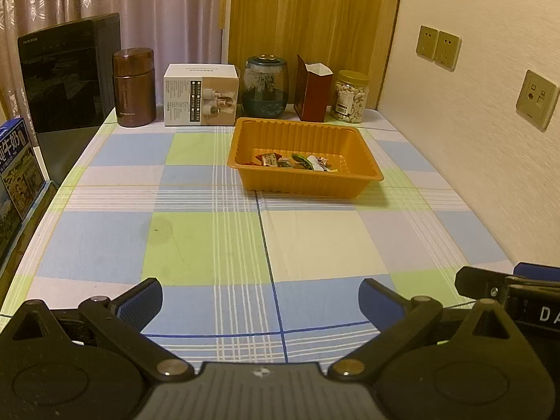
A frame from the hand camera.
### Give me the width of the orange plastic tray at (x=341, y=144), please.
Around 270 millimeters across.

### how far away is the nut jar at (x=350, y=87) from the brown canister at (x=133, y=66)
570 millimeters or so.

